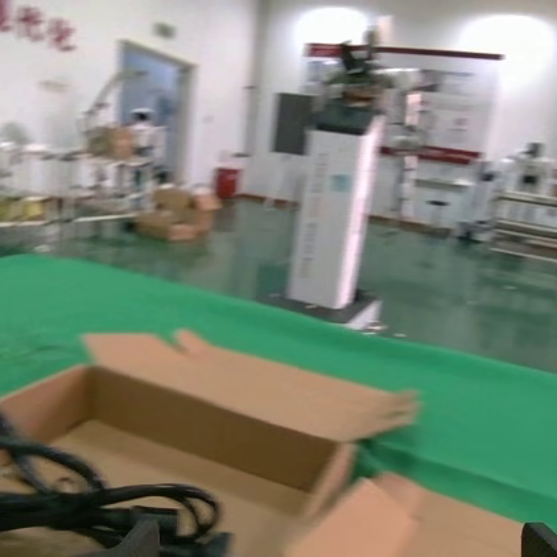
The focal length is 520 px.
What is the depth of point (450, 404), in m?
0.581
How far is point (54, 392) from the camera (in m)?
0.420
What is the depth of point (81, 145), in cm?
545.8
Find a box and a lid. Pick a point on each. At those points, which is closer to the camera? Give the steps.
Box: pixel (238, 425), depth ≈ 41.3 cm
Lid: pixel (312, 403), depth ≈ 53.5 cm
Comparison: 41.3 < 53.5
Answer: box
